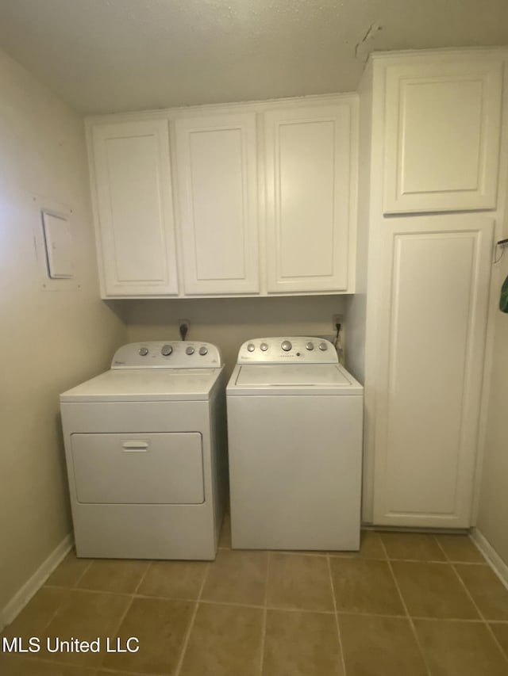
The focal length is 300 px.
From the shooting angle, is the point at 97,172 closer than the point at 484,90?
No

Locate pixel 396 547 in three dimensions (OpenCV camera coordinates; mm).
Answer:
(722, 1061, 1518)

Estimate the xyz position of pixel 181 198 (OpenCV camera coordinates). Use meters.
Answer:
(-0.41, -0.79, 1.70)

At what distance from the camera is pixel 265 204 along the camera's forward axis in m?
1.67

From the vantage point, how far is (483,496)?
1482mm

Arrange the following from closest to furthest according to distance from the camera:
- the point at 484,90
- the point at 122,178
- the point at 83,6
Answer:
the point at 83,6 < the point at 484,90 < the point at 122,178

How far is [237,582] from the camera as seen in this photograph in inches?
52.7

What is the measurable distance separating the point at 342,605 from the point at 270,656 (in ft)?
1.15

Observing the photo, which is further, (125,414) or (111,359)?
(111,359)

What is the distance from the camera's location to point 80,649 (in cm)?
110

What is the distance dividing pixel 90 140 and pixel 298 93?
3.83 feet

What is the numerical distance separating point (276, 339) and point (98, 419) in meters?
1.06

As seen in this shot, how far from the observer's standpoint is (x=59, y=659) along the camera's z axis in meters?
1.07

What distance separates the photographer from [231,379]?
4.97 ft

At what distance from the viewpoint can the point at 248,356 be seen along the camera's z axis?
186 centimetres

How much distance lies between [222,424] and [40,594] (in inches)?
42.0

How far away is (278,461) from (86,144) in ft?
6.57

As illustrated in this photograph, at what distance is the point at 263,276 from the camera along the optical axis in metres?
1.74

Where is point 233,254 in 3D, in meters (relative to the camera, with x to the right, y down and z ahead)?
(-0.12, -0.48, 1.72)

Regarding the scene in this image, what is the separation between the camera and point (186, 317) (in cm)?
214

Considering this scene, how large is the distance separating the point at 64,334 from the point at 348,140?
70.2 inches

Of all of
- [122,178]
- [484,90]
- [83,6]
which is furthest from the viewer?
[122,178]

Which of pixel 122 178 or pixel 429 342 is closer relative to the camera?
pixel 429 342
